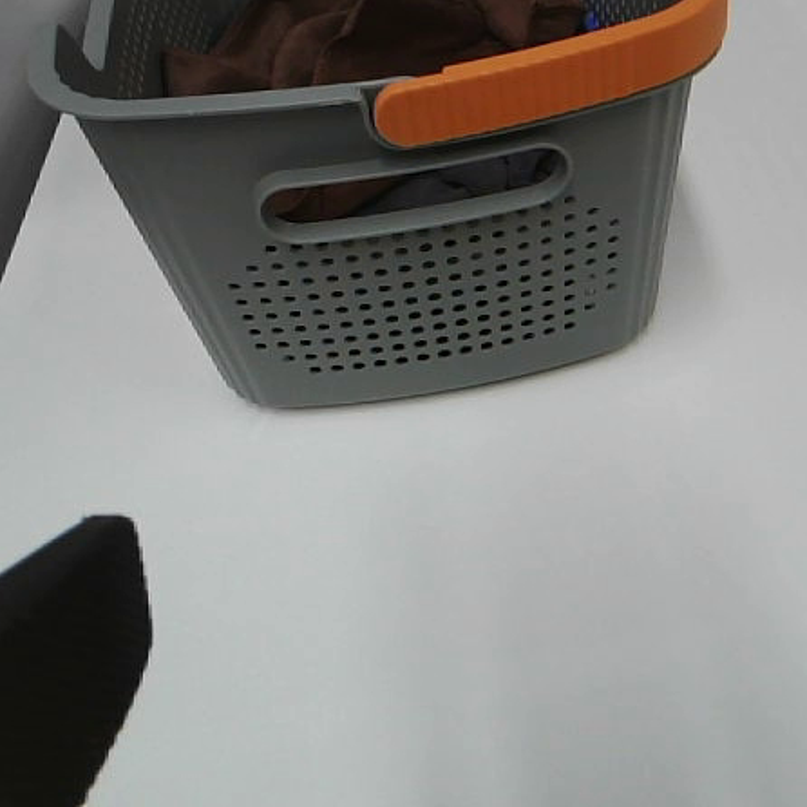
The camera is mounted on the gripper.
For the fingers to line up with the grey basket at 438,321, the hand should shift 0.02 m to the left.
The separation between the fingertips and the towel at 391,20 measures 0.41 m.
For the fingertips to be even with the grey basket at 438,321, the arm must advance 0.28 m.
